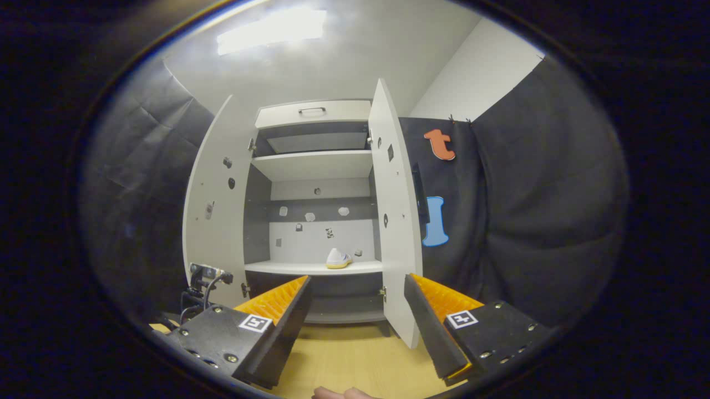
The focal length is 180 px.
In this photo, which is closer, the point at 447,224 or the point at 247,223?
the point at 247,223

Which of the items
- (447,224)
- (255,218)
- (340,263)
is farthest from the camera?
(447,224)

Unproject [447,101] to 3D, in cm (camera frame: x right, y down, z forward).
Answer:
(95.6, -121.2, 137.2)

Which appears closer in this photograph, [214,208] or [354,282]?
[214,208]

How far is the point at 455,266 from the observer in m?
0.893

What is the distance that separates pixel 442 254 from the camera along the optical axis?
35.87 inches

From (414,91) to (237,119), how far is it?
228.3cm

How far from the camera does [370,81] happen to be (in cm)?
168.1

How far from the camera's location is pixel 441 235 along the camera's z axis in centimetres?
93.1

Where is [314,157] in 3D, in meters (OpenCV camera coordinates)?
(-0.165, -0.208, 0.664)

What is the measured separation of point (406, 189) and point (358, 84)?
2.148 meters

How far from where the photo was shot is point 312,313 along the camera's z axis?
50.6 centimetres

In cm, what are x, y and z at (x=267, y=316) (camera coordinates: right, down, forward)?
(-5.3, 7.7, 7.6)

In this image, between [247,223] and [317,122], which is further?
[317,122]

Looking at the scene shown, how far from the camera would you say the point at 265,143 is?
71.9cm

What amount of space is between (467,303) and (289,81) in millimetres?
2399

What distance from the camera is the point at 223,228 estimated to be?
0.405 metres

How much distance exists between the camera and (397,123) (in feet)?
1.213

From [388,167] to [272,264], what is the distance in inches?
23.73

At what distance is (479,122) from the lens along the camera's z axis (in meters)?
0.964

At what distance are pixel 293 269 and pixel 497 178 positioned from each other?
123.7 cm

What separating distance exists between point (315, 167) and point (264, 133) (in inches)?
12.08

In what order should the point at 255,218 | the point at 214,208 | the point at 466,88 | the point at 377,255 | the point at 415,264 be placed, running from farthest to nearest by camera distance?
1. the point at 466,88
2. the point at 377,255
3. the point at 255,218
4. the point at 214,208
5. the point at 415,264
